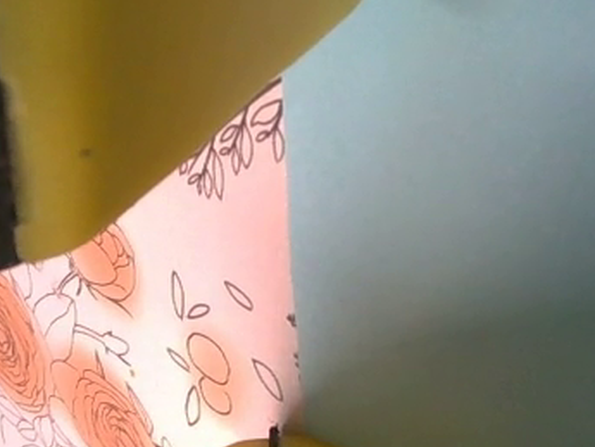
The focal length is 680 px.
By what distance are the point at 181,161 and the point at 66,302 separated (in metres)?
0.084

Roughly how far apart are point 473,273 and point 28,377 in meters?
0.117

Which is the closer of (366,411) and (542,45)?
(542,45)

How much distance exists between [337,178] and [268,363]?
0.031 m

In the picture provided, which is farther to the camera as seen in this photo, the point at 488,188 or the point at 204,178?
the point at 204,178

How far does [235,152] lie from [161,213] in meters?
0.019

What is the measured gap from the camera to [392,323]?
0.240 feet

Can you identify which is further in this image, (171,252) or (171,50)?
(171,252)

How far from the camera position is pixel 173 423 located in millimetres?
112

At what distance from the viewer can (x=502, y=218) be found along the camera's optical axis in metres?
0.061

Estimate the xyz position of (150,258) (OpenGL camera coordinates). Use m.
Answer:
(-0.022, -0.005, -0.100)

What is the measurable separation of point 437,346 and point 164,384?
5.5cm

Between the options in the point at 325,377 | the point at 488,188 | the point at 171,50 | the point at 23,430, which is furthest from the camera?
the point at 23,430

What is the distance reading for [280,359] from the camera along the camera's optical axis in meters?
0.088

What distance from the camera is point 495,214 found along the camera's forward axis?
6.1 cm

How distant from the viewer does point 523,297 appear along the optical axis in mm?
62

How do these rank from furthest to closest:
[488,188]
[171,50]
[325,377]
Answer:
[325,377] > [488,188] > [171,50]

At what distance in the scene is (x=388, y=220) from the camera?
0.069 m

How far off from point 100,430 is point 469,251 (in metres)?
0.095

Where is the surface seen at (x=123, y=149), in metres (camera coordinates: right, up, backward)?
(-0.011, 0.005, -0.041)

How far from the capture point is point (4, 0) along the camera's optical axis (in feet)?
0.098

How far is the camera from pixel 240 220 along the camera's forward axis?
0.084 m

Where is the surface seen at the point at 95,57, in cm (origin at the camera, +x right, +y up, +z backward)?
(-1.0, 0.9, -3.4)
